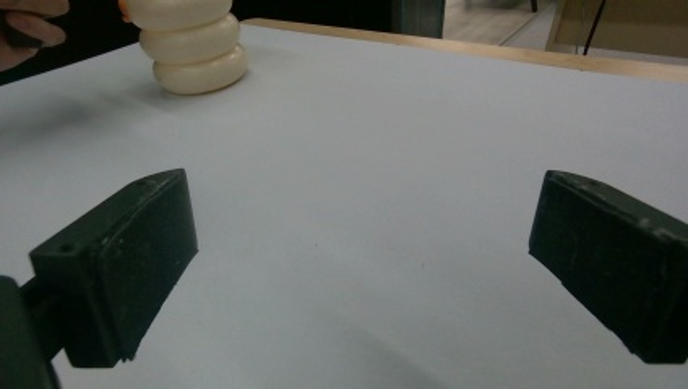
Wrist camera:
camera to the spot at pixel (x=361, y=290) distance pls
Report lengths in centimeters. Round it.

Its depth is about 17 centimeters.

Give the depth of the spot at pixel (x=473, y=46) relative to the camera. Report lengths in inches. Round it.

I'd say 18 inches.

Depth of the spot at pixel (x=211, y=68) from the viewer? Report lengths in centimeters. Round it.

36 centimeters from the camera.

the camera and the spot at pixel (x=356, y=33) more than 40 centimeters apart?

yes

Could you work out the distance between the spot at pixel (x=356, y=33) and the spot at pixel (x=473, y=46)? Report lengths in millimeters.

Roughly 184 millimeters in a straight line.

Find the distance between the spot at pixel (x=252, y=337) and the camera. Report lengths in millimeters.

159 millimeters or so.

